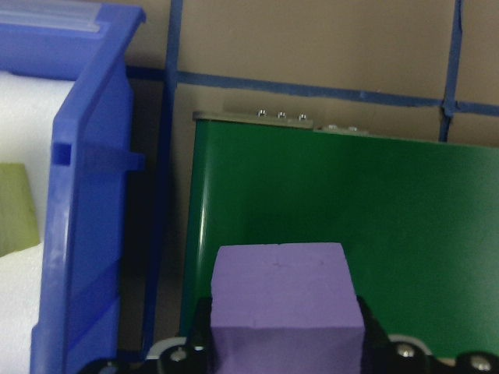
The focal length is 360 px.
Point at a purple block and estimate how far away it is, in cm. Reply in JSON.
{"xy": [286, 315], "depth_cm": 14.1}
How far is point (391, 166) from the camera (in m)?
0.246
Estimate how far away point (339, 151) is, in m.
0.244
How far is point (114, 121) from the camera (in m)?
0.250
